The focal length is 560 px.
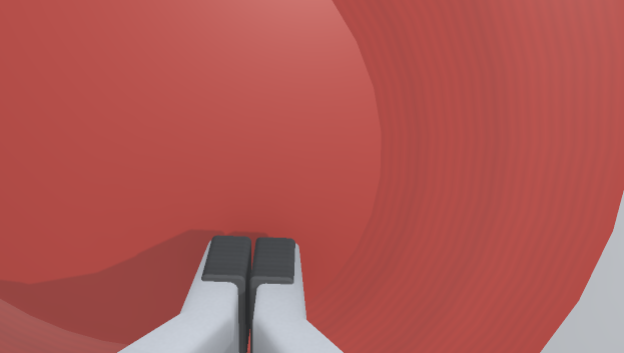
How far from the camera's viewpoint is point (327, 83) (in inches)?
4.84

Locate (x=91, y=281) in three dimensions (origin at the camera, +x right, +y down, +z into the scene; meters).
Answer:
(-0.062, 0.029, 0.156)

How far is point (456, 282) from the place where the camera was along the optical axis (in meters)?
0.137

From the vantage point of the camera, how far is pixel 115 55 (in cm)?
12.2

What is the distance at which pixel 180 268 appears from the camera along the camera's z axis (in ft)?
0.496

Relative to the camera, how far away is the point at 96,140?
0.437ft

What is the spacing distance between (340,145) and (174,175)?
4.2cm

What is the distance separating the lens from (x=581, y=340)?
0.161m

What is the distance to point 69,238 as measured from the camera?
148 millimetres

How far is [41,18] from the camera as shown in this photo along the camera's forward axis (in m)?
0.119

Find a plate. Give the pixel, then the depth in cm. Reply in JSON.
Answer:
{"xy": [242, 117], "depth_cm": 12.8}

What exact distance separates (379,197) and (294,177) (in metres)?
0.021

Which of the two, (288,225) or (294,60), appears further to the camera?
(288,225)

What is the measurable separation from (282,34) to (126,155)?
0.050 m

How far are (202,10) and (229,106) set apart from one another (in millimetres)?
22

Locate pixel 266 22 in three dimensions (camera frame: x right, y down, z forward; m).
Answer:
(-0.010, -0.033, 0.117)
